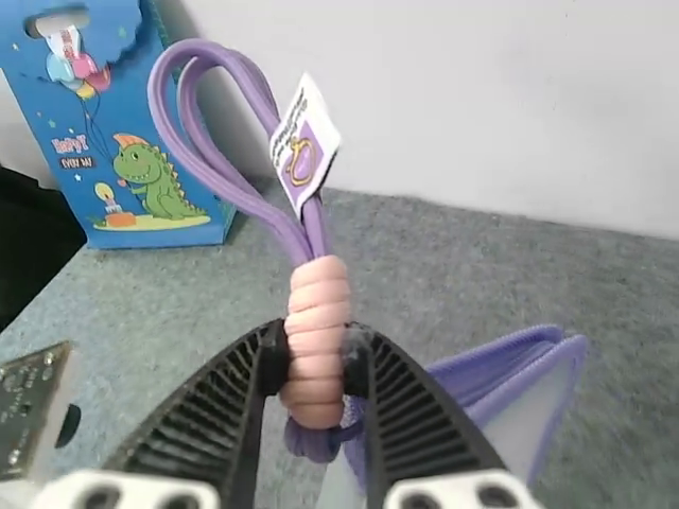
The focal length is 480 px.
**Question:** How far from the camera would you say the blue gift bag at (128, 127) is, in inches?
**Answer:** ~17.1 inches

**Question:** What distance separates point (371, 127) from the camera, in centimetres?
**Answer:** ~42.9 centimetres

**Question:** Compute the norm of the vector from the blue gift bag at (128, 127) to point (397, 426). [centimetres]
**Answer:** ~42.2 centimetres

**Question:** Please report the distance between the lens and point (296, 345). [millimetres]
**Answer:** ~120 millimetres

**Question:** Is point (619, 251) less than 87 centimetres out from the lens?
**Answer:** yep

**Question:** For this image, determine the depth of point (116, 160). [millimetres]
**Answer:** ~458 millimetres

